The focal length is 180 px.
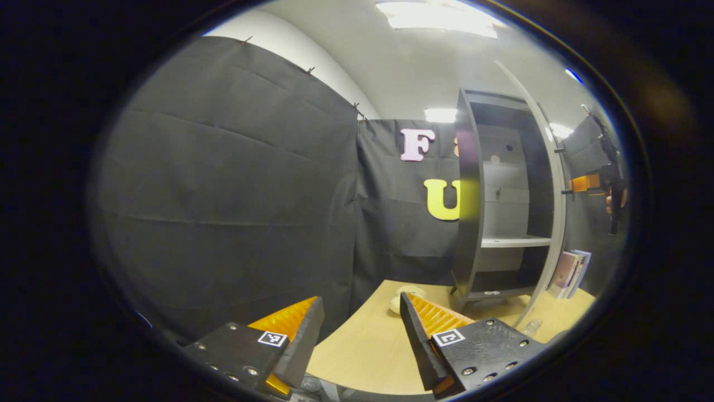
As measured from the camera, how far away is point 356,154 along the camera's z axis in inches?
54.33

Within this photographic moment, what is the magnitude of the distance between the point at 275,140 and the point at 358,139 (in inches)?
30.52

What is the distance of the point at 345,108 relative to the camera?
1319 mm

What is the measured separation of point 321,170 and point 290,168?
23.4cm

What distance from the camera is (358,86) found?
2.20m

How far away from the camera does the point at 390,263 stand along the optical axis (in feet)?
3.79

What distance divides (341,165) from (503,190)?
41.23 inches

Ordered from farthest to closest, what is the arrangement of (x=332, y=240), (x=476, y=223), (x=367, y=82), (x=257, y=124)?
(x=367, y=82) → (x=332, y=240) → (x=257, y=124) → (x=476, y=223)

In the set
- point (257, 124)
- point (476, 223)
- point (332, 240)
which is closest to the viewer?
point (476, 223)

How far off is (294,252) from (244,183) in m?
0.47

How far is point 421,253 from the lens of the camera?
1.12m

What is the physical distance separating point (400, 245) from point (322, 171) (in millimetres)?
753

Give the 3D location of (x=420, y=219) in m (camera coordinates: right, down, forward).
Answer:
(0.435, 0.120, 1.169)

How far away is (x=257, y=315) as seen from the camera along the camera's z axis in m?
0.61

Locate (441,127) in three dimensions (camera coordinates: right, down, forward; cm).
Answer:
(73.3, -75.6, 129.5)

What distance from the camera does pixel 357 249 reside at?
122.4cm

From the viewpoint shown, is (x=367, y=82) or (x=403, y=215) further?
(x=367, y=82)

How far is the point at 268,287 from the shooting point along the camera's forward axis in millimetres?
704

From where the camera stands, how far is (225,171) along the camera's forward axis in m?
0.58

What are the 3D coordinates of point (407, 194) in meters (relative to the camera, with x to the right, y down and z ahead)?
(0.357, -0.079, 1.227)

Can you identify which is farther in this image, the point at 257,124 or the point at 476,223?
the point at 257,124

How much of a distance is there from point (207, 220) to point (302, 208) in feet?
1.67

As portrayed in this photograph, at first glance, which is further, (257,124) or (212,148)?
(257,124)
